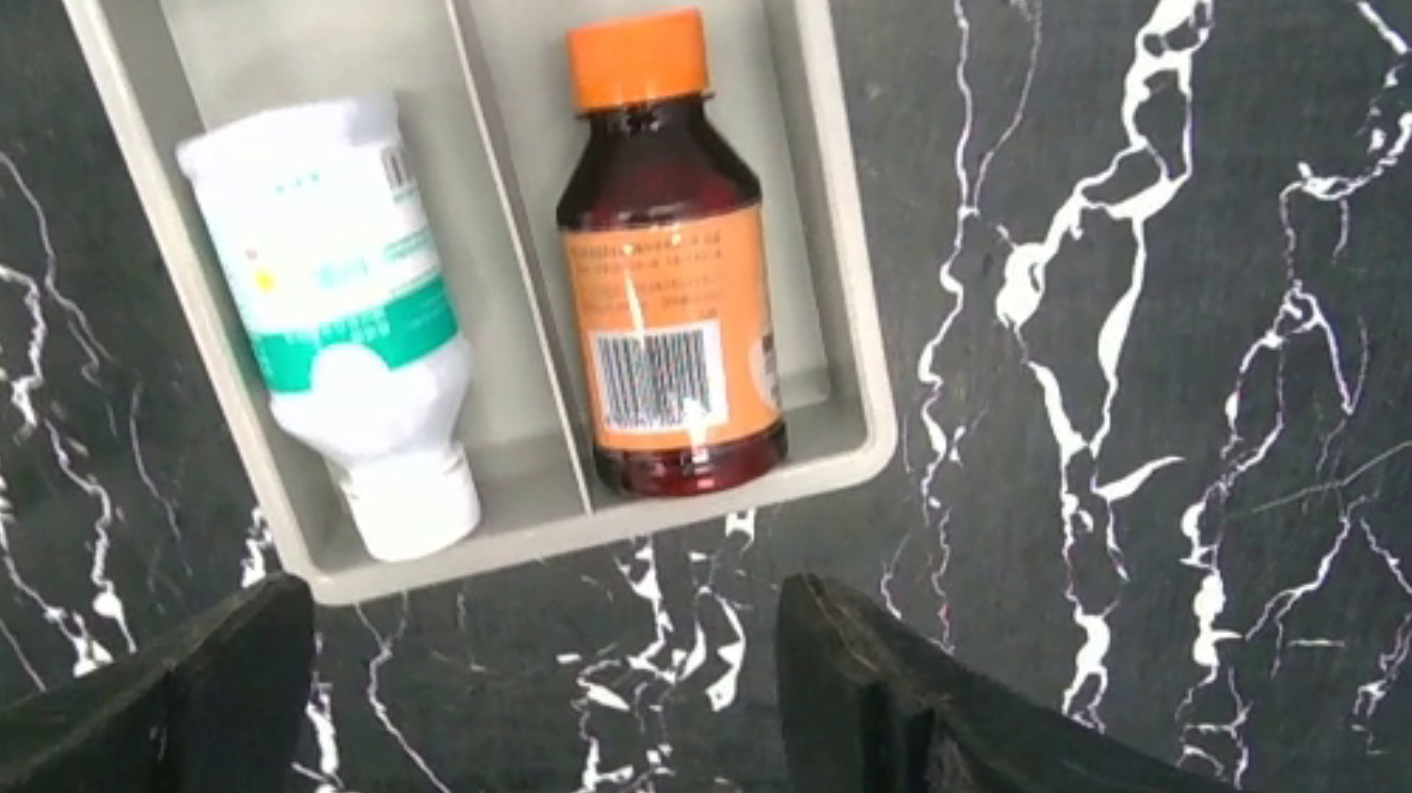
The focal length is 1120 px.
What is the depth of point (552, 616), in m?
0.30
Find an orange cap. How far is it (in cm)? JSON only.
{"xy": [642, 60], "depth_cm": 21.8}
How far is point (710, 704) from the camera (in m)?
0.32
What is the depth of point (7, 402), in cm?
27.6
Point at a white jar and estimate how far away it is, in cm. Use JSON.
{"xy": [309, 196], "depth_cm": 21.6}
